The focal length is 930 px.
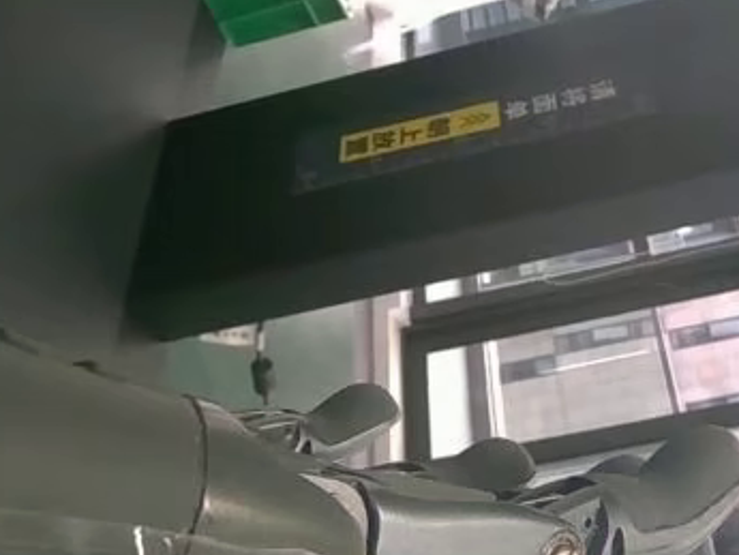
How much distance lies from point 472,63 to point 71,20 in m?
0.219

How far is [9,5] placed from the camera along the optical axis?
467 millimetres

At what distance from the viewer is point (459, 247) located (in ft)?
1.508

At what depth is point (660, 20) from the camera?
494 mm

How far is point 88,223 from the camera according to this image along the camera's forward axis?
19.23 inches

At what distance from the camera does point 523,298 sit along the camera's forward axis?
368.1 centimetres

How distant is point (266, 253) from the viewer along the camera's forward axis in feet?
1.611

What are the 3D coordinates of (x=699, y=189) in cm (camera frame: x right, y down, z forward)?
(16.0, -4.2, 42.9)

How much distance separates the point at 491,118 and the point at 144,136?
0.210 meters

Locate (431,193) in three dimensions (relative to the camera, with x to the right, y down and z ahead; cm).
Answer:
(3.4, -4.4, 47.7)

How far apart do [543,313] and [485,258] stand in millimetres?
3269

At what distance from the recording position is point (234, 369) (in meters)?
0.607

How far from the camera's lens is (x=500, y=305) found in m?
3.710

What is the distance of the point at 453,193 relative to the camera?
1.548 feet

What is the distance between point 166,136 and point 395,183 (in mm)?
168

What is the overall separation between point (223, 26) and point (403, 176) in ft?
1.015

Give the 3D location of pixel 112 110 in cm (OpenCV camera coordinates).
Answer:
(-14.1, -9.4, 53.6)
